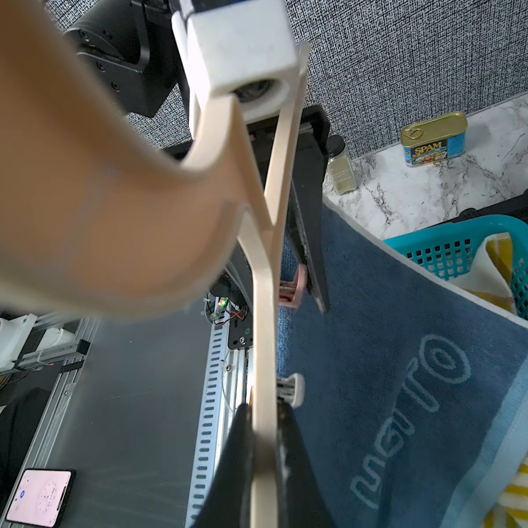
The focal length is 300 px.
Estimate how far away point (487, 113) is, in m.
0.540
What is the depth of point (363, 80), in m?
0.584
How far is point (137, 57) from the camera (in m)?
0.196
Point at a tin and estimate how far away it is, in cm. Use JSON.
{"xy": [433, 139], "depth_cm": 50.7}
